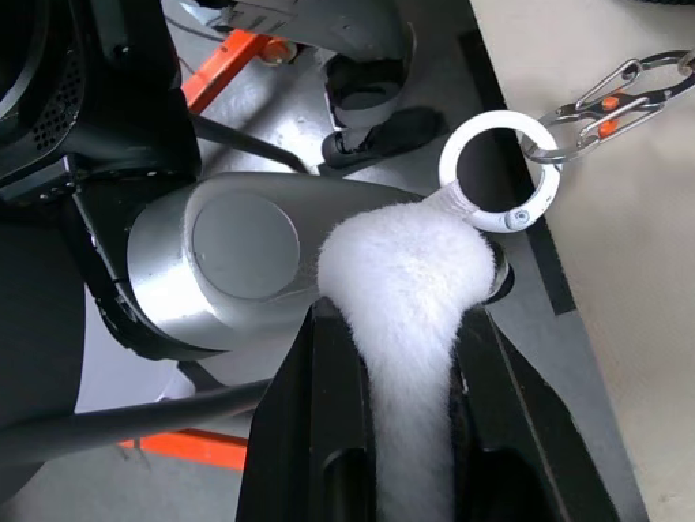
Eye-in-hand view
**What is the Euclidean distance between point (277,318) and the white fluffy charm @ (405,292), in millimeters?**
179

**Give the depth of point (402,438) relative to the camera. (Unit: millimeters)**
67

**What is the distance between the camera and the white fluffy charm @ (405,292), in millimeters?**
77

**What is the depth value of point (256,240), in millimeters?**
246

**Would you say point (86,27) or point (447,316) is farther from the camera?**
point (86,27)

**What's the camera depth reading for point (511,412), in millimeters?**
65

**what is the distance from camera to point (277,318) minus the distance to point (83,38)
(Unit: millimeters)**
63

